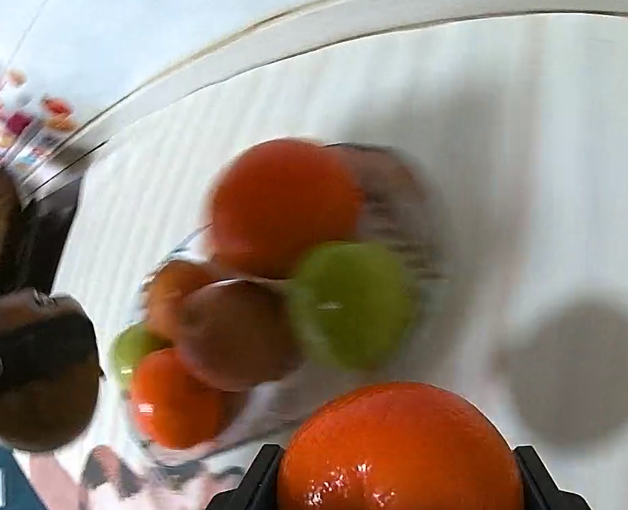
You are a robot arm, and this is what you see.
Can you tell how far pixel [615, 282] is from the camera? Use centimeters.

It's roughly 16.2 centimeters from the lens.

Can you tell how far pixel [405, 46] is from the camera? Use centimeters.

It's roughly 30.1 centimeters from the lens.

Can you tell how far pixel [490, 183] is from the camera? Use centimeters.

It's roughly 22.0 centimeters from the lens.

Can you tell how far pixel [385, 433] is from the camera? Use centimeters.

It's roughly 8.4 centimeters from the lens.

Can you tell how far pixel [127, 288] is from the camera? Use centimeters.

It's roughly 41.4 centimeters from the lens.

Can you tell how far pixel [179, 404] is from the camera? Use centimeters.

It's roughly 22.4 centimeters from the lens.

